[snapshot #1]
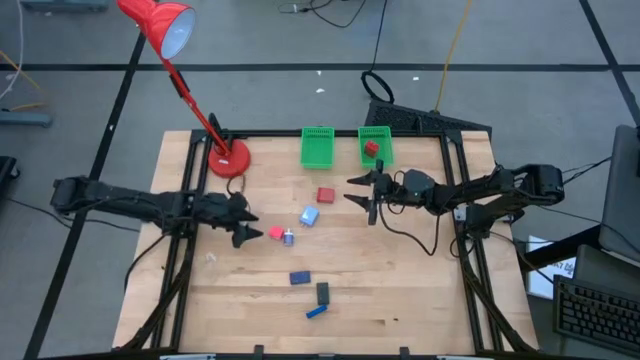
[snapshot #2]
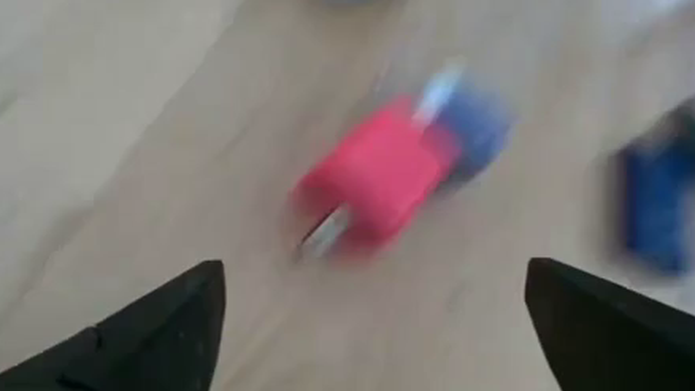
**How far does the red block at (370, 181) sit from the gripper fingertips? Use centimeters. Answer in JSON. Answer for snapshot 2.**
{"answer_cm": 3.8}

